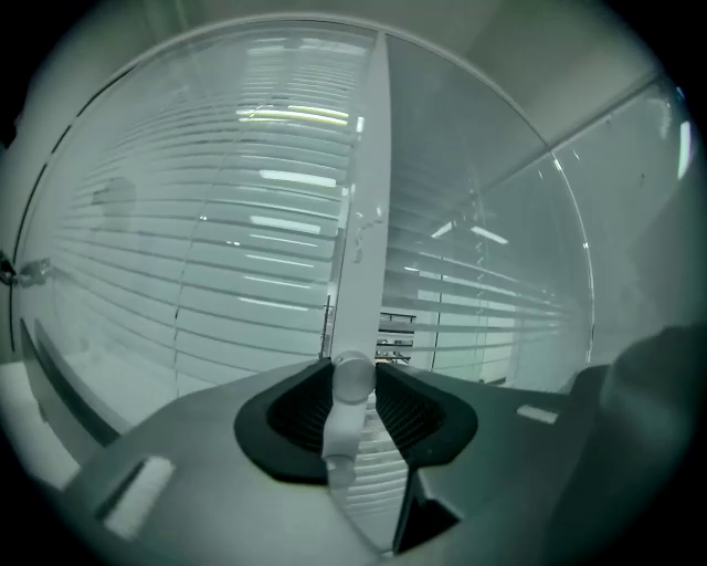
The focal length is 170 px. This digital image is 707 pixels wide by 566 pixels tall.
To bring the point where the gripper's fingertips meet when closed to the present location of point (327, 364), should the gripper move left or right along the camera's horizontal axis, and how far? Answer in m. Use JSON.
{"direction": "left", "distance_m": 0.024}

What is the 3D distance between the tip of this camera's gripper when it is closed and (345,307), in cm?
3.7

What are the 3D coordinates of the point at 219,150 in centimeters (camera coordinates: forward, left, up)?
(12.4, 14.5, 14.1)

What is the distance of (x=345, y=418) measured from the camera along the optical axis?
3.95 inches

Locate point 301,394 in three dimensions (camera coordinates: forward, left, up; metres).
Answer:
(0.067, 0.024, -0.053)

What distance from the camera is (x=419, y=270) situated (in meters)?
0.163

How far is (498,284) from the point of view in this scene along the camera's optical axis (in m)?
0.189

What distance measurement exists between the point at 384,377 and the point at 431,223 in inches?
6.41

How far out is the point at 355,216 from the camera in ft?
0.410

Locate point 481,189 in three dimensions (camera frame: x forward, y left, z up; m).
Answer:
(0.208, -0.204, 0.145)

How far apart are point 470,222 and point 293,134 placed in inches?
9.54

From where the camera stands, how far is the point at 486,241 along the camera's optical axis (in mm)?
193

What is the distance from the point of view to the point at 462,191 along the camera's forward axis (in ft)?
0.641

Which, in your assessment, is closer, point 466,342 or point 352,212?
point 352,212

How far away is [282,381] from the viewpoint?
6.5 cm

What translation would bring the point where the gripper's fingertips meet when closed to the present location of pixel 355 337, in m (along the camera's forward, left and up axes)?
(0.004, 0.006, 0.013)

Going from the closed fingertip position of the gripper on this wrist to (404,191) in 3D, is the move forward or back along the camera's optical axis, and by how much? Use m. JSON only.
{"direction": "forward", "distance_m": 0.060}

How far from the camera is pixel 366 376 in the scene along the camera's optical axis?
0.100m

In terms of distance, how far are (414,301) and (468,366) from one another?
0.117m

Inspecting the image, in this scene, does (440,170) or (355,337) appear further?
(440,170)

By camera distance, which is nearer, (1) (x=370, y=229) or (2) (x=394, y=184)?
(1) (x=370, y=229)

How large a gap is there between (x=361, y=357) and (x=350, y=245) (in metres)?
0.078

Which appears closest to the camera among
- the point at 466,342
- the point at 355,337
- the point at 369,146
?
the point at 355,337

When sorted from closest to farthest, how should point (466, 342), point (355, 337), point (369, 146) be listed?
1. point (355, 337)
2. point (369, 146)
3. point (466, 342)

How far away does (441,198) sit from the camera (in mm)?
183

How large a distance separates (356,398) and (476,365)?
6.84 inches

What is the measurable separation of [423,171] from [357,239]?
152 mm
